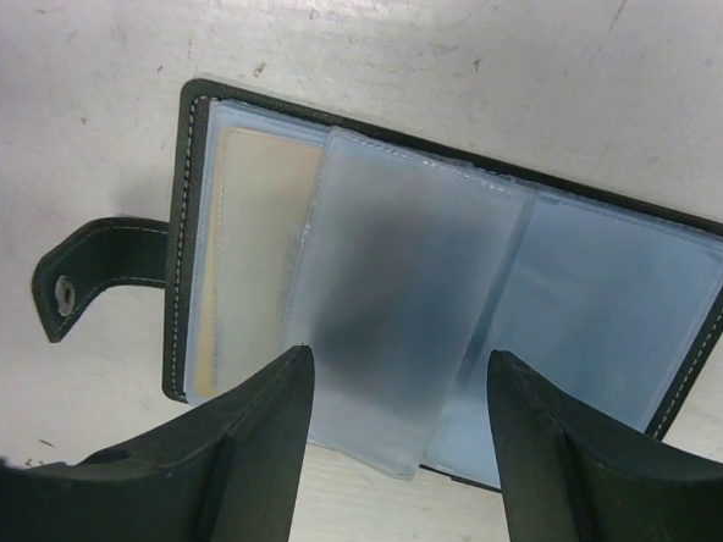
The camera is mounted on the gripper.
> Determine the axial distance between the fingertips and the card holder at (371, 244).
0.020 metres.
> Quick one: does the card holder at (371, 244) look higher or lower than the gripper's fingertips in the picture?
Higher.
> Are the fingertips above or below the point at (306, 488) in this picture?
Above.
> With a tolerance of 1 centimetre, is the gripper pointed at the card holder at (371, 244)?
No.
